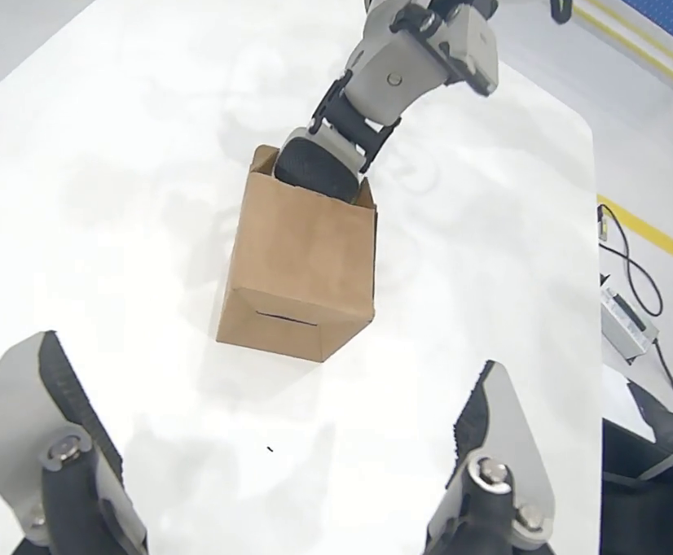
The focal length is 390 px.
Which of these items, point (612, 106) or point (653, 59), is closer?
point (612, 106)

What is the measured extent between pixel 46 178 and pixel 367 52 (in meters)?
0.23

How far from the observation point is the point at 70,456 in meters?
0.06

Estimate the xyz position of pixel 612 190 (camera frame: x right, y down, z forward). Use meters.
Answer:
(1.139, -0.353, 1.797)

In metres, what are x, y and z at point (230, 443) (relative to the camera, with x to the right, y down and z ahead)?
(-0.066, 0.104, 0.229)

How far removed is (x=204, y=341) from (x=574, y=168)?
0.54 metres

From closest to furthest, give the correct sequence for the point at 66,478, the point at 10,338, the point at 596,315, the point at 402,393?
the point at 66,478, the point at 10,338, the point at 402,393, the point at 596,315

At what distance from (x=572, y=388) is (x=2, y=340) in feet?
1.52

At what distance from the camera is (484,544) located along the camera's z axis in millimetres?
67

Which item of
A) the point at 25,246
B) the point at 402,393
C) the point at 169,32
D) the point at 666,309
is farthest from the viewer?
the point at 666,309

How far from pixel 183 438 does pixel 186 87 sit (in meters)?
0.31

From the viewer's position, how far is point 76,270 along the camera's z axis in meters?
0.24

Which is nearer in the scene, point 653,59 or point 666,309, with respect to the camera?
point 666,309

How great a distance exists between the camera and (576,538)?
0.30 meters

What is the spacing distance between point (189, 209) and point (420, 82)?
18.1 cm

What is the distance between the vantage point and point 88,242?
0.847 ft

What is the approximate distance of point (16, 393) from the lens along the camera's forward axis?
0.07 m

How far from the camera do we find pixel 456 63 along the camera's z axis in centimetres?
21.6

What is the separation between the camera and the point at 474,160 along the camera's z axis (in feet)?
1.58

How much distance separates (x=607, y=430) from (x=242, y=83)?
0.78 metres

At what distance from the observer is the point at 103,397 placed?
0.21 meters

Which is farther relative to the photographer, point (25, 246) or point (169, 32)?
point (169, 32)

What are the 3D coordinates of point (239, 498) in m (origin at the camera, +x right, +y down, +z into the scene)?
(-0.058, 0.134, 0.215)
